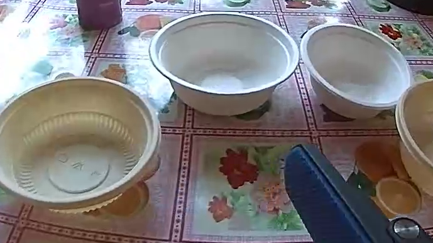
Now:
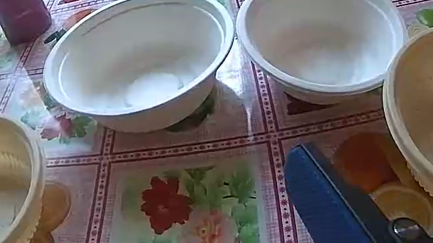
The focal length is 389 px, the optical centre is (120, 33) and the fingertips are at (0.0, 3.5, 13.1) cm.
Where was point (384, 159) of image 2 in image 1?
[388, 160]
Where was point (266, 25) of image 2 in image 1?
[318, 55]
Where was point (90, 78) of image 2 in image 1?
[177, 68]
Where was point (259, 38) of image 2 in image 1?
[312, 63]
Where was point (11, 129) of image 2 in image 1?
[122, 95]
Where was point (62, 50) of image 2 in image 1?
[160, 40]
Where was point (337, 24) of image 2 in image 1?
[363, 66]
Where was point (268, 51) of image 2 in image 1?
[320, 72]
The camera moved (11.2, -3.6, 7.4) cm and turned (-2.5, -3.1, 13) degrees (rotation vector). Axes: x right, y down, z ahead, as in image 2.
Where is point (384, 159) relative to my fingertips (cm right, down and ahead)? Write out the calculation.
In image 1: (388, 160)
Lens distortion: too large to triangulate
Depth ≈ 20.0 cm
Right of the camera ≈ 17.2 cm
Down from the camera ≈ 8.2 cm
Offset = (right, down, depth) - fingertips = (17.2, 8.2, 20.0) - (0.0, 3.5, 13.1) = (17.2, 4.7, 6.9) cm
Between the fingers? no
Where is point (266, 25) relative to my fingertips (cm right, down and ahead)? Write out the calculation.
In image 1: (318, 55)
Lens distortion: too large to triangulate
Depth ≈ 29.7 cm
Right of the camera ≈ 11.8 cm
Down from the camera ≈ -0.6 cm
Offset = (right, down, depth) - fingertips = (11.8, -0.6, 29.7) - (0.0, 3.5, 13.1) = (11.8, -4.1, 16.6) cm
Between the fingers? no
